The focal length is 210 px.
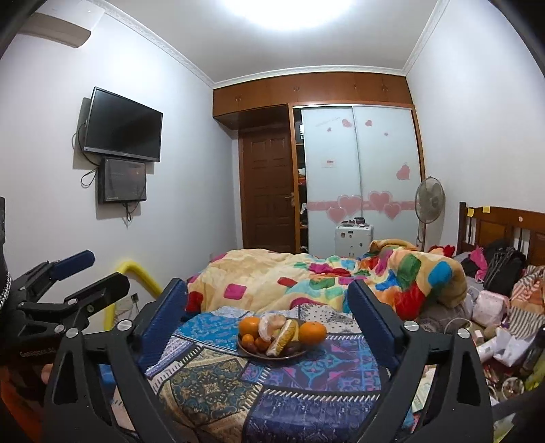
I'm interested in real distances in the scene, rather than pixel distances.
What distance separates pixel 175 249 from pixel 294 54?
2.42 metres

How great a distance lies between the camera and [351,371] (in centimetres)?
32.2

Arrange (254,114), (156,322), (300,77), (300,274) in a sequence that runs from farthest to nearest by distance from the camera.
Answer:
(254,114), (300,77), (300,274), (156,322)

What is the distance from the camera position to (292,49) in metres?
1.66

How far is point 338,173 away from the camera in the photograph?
2.18 metres

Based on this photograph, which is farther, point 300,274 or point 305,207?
point 305,207

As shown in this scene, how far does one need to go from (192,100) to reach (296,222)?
185.3cm

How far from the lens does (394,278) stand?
79.3 cm

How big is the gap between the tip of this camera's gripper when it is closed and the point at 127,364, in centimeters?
9.4

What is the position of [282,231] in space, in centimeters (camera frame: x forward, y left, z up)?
(301.0, -22.5, -7.0)

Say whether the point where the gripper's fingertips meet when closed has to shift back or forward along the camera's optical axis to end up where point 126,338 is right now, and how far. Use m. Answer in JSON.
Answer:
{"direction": "back", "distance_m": 0.065}

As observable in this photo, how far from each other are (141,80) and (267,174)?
2133 millimetres

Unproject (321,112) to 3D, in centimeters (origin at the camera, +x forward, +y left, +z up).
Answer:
(213.4, -64.1, 131.7)

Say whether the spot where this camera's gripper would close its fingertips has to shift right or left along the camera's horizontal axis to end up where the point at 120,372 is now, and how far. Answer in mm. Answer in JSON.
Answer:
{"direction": "left", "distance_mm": 51}

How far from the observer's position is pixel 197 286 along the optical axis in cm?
94.2

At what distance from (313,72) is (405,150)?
1.44 meters

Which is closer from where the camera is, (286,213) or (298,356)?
(298,356)

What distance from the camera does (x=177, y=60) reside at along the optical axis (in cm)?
157.6

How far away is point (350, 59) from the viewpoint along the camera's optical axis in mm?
1731

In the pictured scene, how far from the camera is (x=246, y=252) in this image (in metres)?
1.23

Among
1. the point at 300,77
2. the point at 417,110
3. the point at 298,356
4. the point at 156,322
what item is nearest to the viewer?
the point at 156,322

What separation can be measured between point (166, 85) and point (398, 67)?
8.744ft

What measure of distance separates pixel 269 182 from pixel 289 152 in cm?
52.4

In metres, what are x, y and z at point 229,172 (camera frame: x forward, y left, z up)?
(2.998, 0.537, 0.792)

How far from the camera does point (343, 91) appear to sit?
198.6 cm

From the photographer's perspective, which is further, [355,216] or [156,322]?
[355,216]

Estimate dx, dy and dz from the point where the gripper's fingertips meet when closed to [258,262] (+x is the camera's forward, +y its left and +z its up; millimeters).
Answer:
(988, 46, -155)
